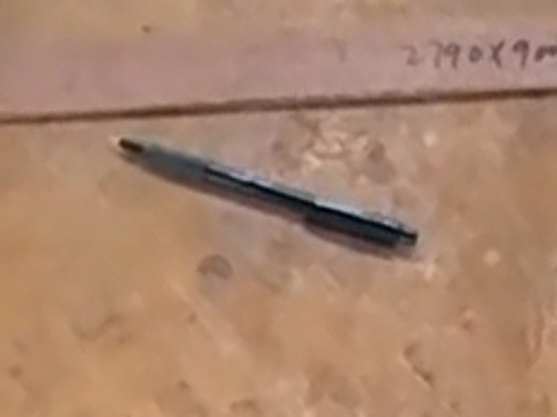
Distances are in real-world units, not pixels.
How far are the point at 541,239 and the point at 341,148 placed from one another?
97 millimetres

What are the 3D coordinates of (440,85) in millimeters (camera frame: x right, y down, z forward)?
(73, -55, 619)

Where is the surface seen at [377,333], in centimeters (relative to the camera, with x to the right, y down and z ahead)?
(4.2, 5.3, 58.8)

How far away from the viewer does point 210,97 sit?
0.619m

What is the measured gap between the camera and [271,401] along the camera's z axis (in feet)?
1.902

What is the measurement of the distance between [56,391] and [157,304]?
2.15 inches

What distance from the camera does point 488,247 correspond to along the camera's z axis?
600 millimetres

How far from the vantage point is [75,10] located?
2.099 feet

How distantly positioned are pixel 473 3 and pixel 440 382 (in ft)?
0.589

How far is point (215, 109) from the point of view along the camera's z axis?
61.8 cm

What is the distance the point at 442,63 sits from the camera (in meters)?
0.623

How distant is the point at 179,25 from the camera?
633 millimetres

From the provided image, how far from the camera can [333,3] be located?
0.639 meters

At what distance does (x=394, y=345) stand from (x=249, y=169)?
0.099 meters

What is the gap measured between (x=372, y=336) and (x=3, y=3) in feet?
0.748

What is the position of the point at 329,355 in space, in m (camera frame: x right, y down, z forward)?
(0.021, 0.062, 0.586)

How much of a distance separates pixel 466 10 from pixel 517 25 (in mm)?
25

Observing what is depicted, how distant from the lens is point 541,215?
1.986 ft
